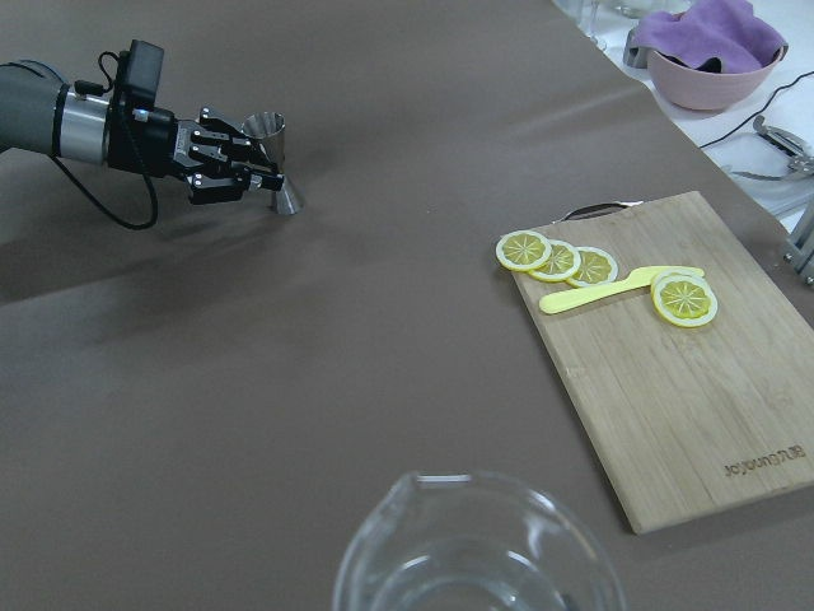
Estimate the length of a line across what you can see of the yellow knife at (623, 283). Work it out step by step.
Actual span ≈ 15.8 cm
Edge pixels: (540, 305), (688, 267)
Span in pixels = √((688 − 540)² + (305 − 267)²) = 153 px
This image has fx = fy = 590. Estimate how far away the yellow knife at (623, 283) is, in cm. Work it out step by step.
Distance = focal length × actual span / span in pixels = 590 × 15.8 / 153 = 60.9 cm
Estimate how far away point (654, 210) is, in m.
0.657
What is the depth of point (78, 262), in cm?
69.1
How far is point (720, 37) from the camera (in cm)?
91.5
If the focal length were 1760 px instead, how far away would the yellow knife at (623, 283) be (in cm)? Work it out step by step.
Distance = focal length × actual span / span in pixels = 1760 × 15.8 / 153 = 181.8 cm
